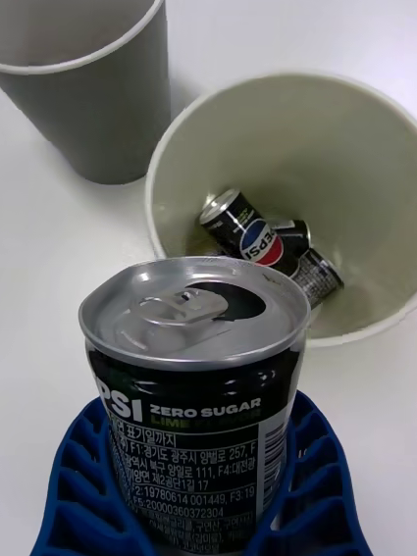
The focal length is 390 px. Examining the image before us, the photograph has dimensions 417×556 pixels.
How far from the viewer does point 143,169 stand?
50.5cm

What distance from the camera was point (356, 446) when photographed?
1.393 ft

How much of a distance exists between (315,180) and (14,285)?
379 mm

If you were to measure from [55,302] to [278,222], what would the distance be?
286 millimetres

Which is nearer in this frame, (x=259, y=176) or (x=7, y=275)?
(x=259, y=176)

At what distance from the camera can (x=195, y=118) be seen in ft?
0.95

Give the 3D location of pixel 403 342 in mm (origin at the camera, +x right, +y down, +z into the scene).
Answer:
(229, 76, 458)

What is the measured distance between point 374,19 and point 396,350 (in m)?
0.50

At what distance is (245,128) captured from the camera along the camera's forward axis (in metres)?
0.33

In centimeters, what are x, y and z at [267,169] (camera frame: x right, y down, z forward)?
(6.0, -11.1, 39.1)

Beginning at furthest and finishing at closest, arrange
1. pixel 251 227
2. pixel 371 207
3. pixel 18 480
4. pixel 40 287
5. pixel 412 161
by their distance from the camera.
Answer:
pixel 40 287, pixel 18 480, pixel 251 227, pixel 371 207, pixel 412 161

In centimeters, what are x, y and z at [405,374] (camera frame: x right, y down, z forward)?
(22.6, 11.0, 44.7)

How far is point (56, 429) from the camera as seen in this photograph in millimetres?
427

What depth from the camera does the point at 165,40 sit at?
0.38m

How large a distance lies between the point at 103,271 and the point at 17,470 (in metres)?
0.24

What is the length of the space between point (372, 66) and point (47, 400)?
24.79 inches

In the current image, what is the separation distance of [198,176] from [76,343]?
25.1 centimetres

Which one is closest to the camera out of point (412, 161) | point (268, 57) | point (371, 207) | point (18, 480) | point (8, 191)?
point (412, 161)

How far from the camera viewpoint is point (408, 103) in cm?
53.8

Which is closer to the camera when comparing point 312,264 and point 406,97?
point 312,264

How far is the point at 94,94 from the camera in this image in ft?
1.11

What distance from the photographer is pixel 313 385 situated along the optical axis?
441 millimetres

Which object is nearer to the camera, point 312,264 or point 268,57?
point 312,264
